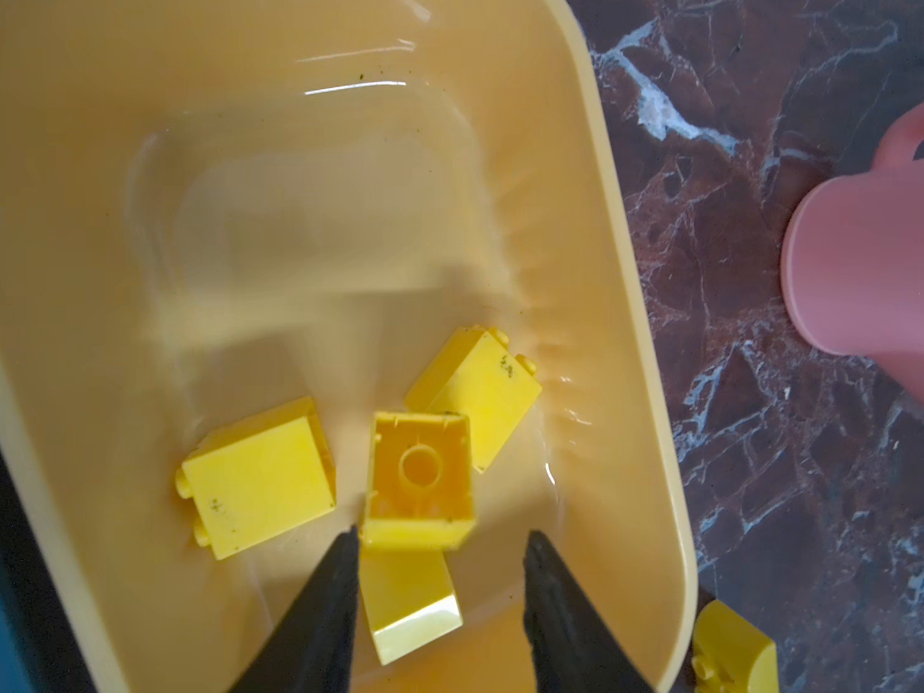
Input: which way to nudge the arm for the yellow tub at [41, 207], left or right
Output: My answer: left.
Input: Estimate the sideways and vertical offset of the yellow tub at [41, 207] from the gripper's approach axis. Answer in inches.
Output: The gripper should go 4.0 in left and 2.5 in up.
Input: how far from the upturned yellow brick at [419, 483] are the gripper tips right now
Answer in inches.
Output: Estimated at 1.6 in.
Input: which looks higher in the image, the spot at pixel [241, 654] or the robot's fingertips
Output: The robot's fingertips are higher in the image.
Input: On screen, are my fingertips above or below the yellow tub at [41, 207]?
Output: In the picture, the fingertips are below the yellow tub at [41, 207].
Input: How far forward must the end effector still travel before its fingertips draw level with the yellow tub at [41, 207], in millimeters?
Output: That'd be 48 mm.
